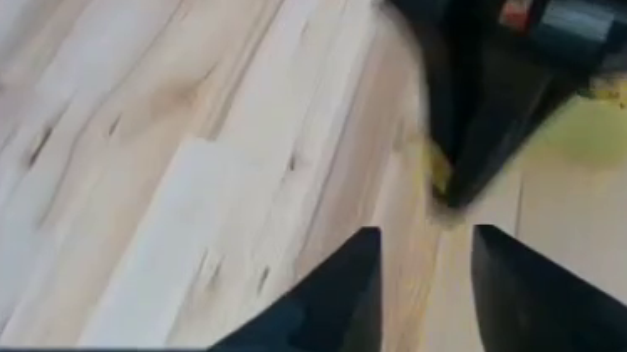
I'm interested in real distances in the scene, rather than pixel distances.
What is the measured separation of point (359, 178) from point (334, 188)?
0.058ft

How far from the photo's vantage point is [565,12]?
0.459 ft

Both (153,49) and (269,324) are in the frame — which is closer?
(269,324)

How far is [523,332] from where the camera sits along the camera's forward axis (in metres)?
0.08

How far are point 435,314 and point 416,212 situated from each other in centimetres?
6.4

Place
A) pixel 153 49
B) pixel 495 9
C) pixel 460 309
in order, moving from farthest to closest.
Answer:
pixel 153 49
pixel 460 309
pixel 495 9

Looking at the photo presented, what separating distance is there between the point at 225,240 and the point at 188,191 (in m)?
0.04

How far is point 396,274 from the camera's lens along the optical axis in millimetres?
319

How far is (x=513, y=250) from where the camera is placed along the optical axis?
0.293 ft

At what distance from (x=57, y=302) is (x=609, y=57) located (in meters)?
0.30

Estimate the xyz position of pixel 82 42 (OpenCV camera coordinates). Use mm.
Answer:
(-161, -95, 403)

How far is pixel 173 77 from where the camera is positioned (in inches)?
15.30

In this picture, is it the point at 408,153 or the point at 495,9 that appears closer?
the point at 495,9

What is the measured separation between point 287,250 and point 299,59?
0.15 m

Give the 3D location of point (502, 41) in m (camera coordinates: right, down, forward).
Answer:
(0.055, -0.039, 0.150)

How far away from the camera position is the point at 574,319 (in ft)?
0.21

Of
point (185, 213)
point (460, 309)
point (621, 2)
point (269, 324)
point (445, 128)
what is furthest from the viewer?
point (185, 213)

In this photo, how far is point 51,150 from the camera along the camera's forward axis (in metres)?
0.36

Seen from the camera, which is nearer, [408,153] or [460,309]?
[460,309]

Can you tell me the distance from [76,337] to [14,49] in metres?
0.21

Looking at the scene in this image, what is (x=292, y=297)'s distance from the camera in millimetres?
76

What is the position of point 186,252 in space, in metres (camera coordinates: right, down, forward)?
(-0.072, 0.044, 0.328)

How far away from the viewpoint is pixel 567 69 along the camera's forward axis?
136 millimetres
